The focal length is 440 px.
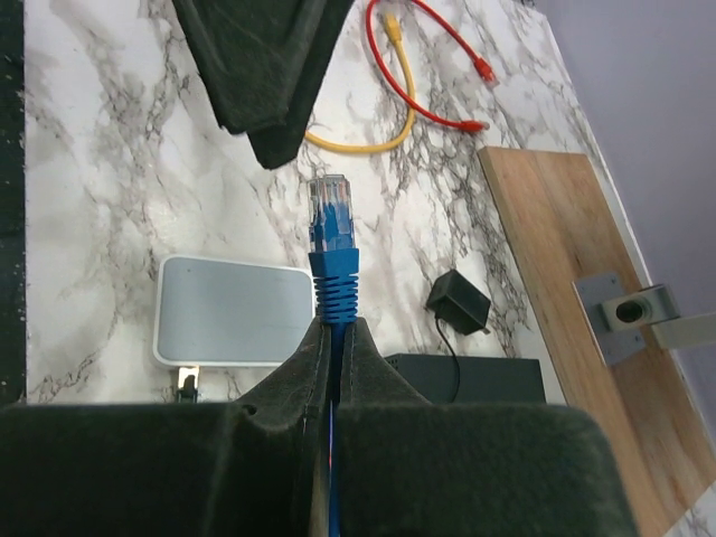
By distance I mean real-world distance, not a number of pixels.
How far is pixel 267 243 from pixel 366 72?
0.23 m

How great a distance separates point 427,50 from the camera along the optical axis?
52.3cm

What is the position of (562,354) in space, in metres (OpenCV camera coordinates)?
(0.207, 0.085, 0.449)

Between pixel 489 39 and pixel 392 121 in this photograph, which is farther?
pixel 489 39

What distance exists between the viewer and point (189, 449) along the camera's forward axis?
32mm

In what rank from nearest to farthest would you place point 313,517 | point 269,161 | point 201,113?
point 313,517, point 269,161, point 201,113

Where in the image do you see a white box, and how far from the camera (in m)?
(233, 308), 0.281 m

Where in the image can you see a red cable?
[483,69]

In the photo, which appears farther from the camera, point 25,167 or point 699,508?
point 699,508

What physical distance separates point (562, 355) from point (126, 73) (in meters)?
0.46

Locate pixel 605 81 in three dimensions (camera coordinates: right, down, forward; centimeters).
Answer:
(37.6, -29.2, 66.7)

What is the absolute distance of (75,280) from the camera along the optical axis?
26.0 cm

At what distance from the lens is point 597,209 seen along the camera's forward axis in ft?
1.92

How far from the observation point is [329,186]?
0.13 metres

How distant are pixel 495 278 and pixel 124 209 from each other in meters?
0.34

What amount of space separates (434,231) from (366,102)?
5.76 inches

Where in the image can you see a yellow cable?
(360, 149)

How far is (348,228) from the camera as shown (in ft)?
0.42

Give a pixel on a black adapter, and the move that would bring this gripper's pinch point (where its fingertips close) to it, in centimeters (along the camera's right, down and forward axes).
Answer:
(459, 300), offset (9.0, 0.6, 22.8)

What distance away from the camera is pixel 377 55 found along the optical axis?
45.3 centimetres

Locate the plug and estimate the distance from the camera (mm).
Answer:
(333, 218), 126 mm

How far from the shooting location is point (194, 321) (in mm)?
266
